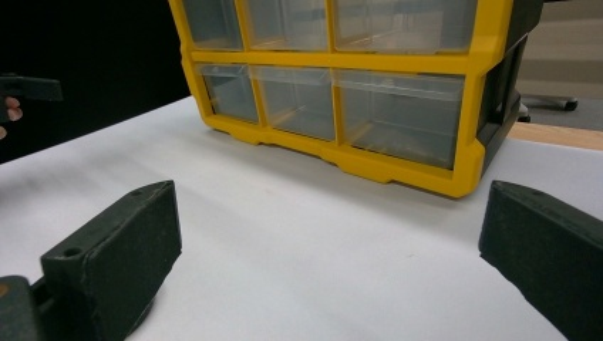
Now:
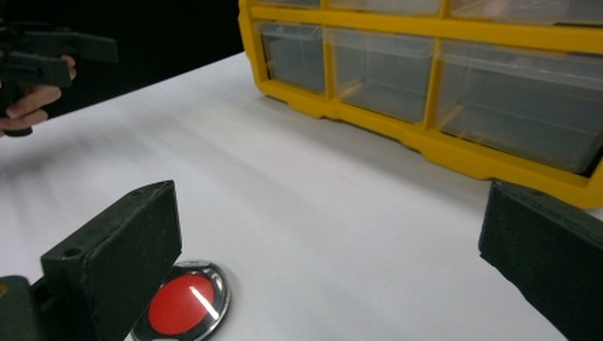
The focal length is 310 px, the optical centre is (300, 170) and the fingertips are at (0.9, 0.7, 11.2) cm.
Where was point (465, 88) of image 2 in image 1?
[373, 109]
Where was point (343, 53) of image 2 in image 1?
[270, 86]
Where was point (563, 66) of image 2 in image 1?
[415, 83]
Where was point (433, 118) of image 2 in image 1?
[342, 135]
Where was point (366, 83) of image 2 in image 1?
[297, 111]
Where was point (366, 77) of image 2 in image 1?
[297, 106]
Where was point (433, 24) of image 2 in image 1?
[325, 58]
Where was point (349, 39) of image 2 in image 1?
[270, 74]
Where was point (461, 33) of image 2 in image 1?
[345, 63]
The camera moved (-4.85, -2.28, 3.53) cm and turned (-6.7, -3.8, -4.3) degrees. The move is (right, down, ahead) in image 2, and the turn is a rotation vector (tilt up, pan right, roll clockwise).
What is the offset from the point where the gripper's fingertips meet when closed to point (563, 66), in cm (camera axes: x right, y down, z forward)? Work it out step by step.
Match in image 1: (415, 83)
Lens distortion: small
With the camera's turn undone = (415, 83) rotated by (6.7, 3.8, 4.3) degrees = (452, 50)
Disparity in x = 452 - 563 = -111 px
Pixels from centre = 452 - 300 = 152 px
Depth = (focal length × move right - pixels from centre × move ahead) / disparity = (310 × (-4.85) - 152 × 3.53) / (-111) = (-1503.5 - 536.56) / (-111) = -2040.06 / (-111) = 18.4 cm
Right of the camera ≈ 15.8 cm
Down from the camera ≈ -6.2 cm
From the fingertips = (right, down, depth) - fingertips = (15.8, -6.2, 18.4) - (0.9, 0.7, 11.2) = (14.9, -6.9, 7.2) cm
If I closed now, would that point be between the fingertips? no
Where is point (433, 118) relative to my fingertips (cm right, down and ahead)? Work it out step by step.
Match in image 1: (342, 135)
Lens distortion: small
With the camera's turn undone = (342, 135) rotated by (6.7, 3.8, 4.3) degrees = (368, 101)
Disparity in x = 368 - 433 = -65 px
Pixels from centre = 368 - 300 = 68 px
Depth = (focal length × move right - pixels from centre × move ahead) / disparity = (310 × (-4.85) - 68 × 3.53) / (-65) = (-1503.5 - 240.04) / (-65) = -1743.54 / (-65) = 26.8 cm
Right of the camera = (x - centre x) × depth / focal length = (433 - 300) × 26.8 / 310 = 11.5 cm
Down from the camera = (y - centre y) × depth / focal length = (118 - 170) × 26.8 / 310 = -4.5 cm
From the fingertips = (right, down, depth) - fingertips = (11.5, -4.5, 26.8) - (0.9, 0.7, 11.2) = (10.6, -5.2, 15.6) cm
If I closed now, would that point be between the fingertips? no
